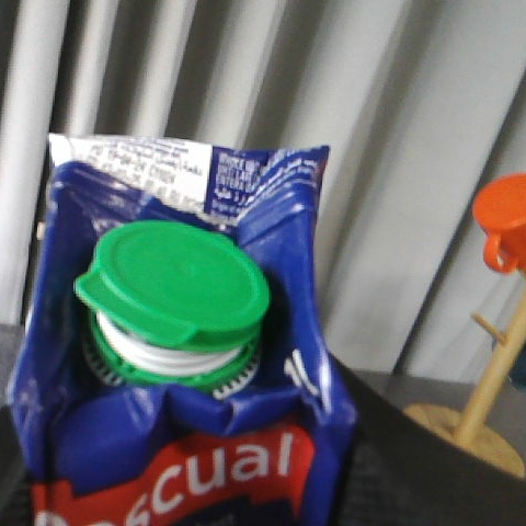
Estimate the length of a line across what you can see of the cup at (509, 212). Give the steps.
Real size ≈ 9.2 cm
Opposite edges: (509, 175), (509, 272)
Apparent size = 272 - 175 = 97 px
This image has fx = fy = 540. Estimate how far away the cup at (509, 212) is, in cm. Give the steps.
Depth = focal length · real size / apparent size = 540 · 9.2 / 97 = 51.2 cm
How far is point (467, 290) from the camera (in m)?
0.73
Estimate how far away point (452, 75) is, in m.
0.61
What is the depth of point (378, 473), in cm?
7.2
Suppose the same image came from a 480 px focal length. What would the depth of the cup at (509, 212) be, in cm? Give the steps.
Depth = focal length · real size / apparent size = 480 · 9.2 / 97 = 45.5 cm
